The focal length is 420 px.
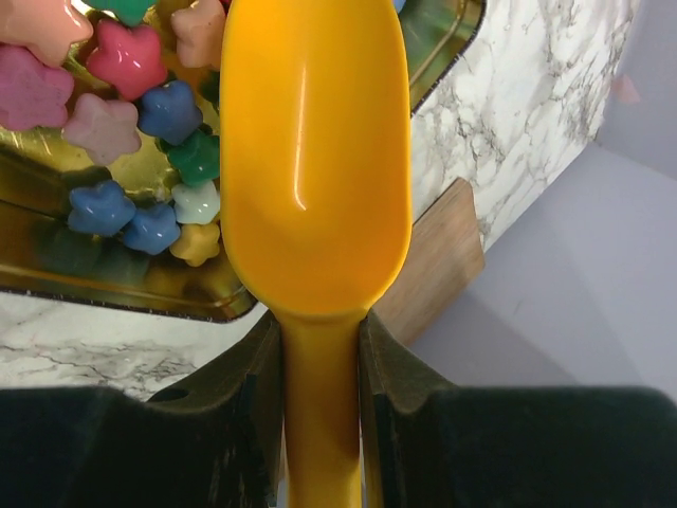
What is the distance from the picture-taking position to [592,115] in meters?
0.503

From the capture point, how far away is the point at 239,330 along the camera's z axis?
0.954 feet

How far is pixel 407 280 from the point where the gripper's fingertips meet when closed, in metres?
0.265

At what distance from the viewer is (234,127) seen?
13.0cm

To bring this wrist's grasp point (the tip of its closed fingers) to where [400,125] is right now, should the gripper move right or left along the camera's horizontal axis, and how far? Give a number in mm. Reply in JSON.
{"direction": "right", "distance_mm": 25}

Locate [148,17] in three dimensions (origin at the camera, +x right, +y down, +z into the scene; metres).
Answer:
(-0.062, -0.077, 0.131)

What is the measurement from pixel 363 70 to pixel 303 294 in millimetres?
77

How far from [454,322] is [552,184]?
23.9 cm

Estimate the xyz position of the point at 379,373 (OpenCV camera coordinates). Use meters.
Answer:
(0.008, 0.023, 0.084)

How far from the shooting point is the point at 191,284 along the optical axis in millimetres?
183

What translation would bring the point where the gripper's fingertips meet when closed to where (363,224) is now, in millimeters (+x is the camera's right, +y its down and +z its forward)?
(13, -30, -11)

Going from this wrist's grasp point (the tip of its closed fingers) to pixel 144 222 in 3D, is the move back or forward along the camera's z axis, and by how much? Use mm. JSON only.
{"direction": "forward", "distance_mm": 20}

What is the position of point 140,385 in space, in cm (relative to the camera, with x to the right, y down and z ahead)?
(-12.6, 8.0, 25.6)

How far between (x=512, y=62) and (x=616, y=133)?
342 millimetres

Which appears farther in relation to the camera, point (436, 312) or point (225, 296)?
point (436, 312)

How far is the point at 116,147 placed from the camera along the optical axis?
0.454 feet

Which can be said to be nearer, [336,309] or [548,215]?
[336,309]

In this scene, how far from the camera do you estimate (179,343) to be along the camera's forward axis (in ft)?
0.840

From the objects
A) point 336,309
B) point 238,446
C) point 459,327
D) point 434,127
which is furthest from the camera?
point 459,327

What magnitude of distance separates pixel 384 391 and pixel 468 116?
0.946ft

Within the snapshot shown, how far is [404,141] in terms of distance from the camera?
0.134 m

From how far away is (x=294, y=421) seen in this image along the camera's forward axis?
0.123m

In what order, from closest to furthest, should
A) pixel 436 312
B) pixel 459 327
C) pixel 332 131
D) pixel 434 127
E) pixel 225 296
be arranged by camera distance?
pixel 332 131
pixel 225 296
pixel 434 127
pixel 436 312
pixel 459 327

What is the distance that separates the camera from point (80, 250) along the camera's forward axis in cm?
14.9

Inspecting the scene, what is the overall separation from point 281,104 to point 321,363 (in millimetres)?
85

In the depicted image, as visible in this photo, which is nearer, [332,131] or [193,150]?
[332,131]

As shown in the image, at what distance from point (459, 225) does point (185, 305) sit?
0.979ft
